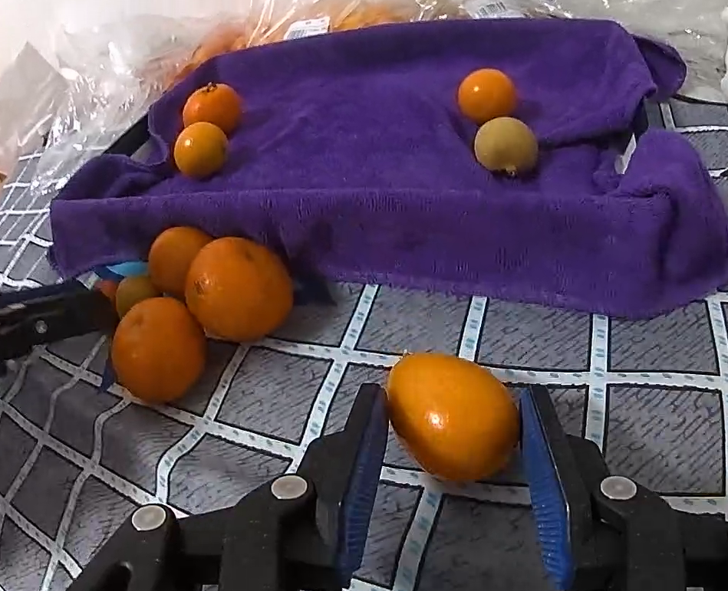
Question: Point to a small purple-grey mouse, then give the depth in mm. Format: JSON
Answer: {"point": null, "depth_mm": null}

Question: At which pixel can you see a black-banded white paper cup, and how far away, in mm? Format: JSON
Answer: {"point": null, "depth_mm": null}

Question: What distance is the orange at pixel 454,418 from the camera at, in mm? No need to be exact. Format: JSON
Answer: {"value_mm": 108}

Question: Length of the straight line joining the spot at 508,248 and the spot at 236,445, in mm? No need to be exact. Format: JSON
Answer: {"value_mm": 112}

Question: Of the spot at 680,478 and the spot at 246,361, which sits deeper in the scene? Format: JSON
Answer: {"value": "spot at 246,361"}

